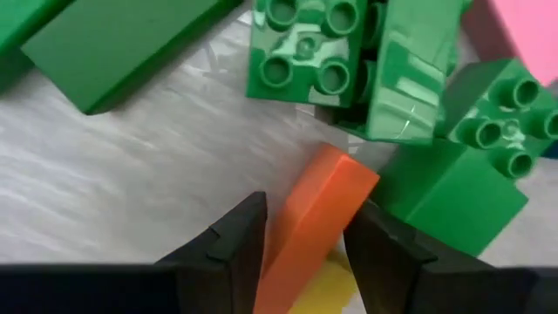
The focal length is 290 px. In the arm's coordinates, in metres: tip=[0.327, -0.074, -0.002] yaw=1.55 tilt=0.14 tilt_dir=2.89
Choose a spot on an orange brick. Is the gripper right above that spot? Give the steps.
Orange brick: at (318, 214)
Going straight down, the gripper lands at: (306, 205)
Offset right in the image ≈ 0.001 m
Offset up in the image ≈ 0.006 m, ignoring height (the point only appears below the landing spot because of the viewpoint)
Image right, in the arm's axes = (cos(yaw), sin(yaw)) = (cos(1.55), sin(1.55)) = (0.021, 1.000)
Image up, in the arm's axes = (-sin(yaw), cos(yaw)) = (-1.000, 0.021)
Move = offset right × image right + offset up × image up = 0.001 × (0.021, 1.000) + 0.006 × (-1.000, 0.021) = (-0.006, 0.001) m
Target = tip + move = (0.327, -0.074) + (-0.006, 0.001) = (0.321, -0.073) m
Distance to move = √((-0.006)² + 0.001²) = 0.006 m
Lined up (within 0.02 m)? 0.006 < 0.02, so yes
